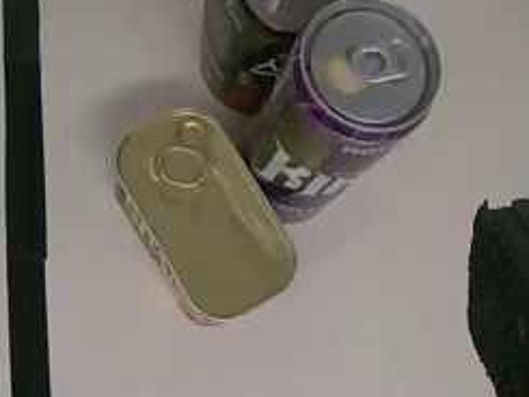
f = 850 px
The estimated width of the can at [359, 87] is 2.0 in.
